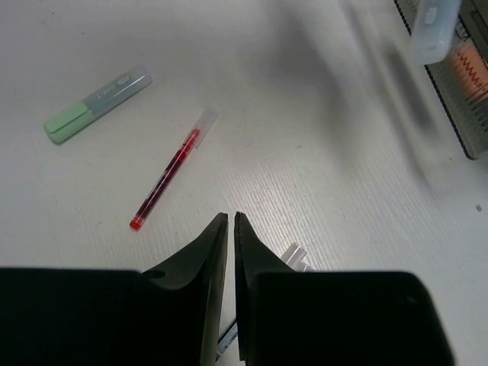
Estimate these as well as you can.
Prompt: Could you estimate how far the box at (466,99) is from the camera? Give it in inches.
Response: 10.1 in

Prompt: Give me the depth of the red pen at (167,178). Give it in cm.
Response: 28.6 cm

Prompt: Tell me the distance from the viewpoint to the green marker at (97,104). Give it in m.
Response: 0.300 m

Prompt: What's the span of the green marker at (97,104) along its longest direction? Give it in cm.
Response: 11.9 cm

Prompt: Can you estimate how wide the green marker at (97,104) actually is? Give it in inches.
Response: 0.9 in

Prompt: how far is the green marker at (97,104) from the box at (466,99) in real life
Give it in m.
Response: 0.344 m

